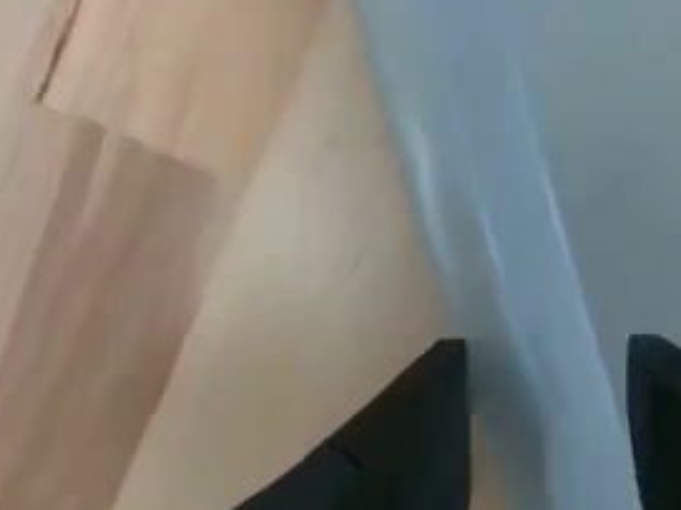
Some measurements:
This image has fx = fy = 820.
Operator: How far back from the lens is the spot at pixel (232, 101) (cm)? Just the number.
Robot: 14.0
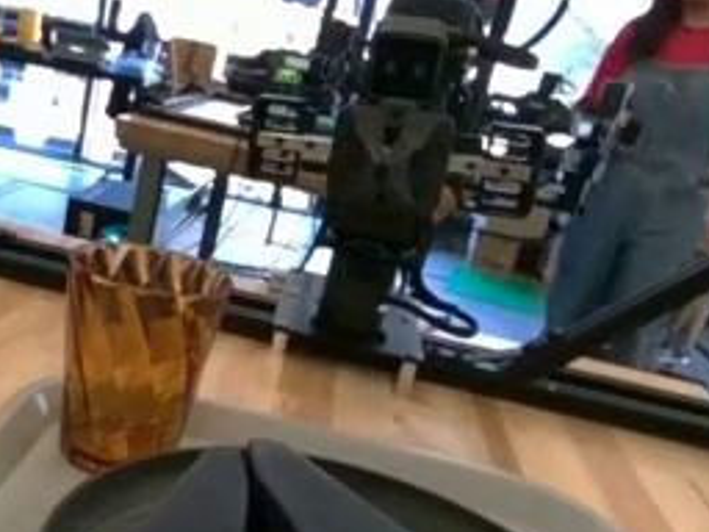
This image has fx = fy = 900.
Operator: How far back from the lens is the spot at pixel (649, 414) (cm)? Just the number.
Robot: 79.9
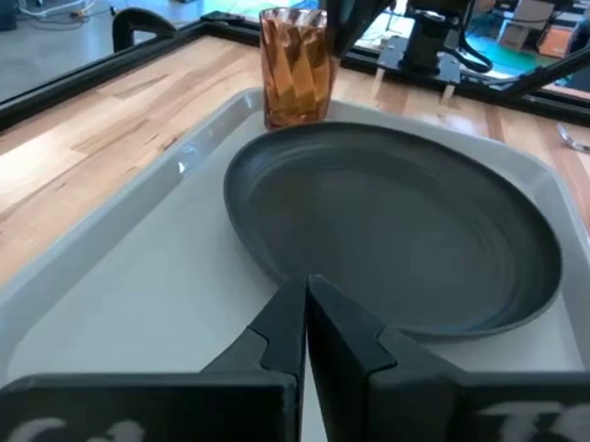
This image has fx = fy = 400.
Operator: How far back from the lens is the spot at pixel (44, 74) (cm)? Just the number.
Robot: 243.7
